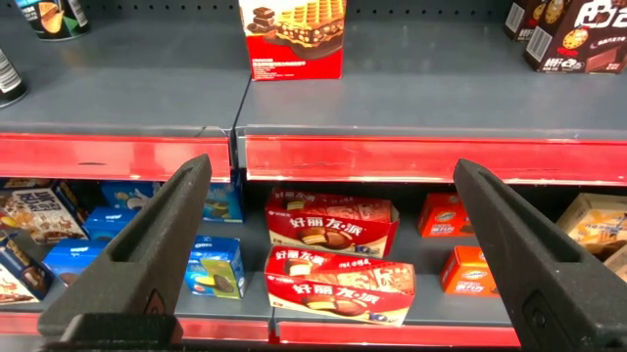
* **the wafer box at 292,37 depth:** 31 cm.
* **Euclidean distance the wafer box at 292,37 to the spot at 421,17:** 26 cm.
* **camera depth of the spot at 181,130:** 28 cm.
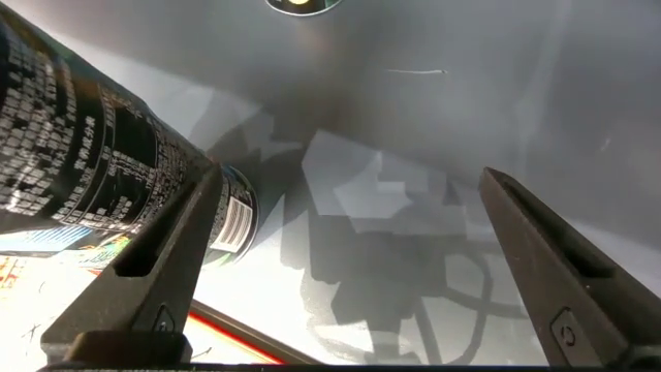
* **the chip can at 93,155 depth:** 8 cm.
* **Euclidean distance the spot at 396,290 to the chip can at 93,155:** 16 cm.
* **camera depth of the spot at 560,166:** 20 cm.
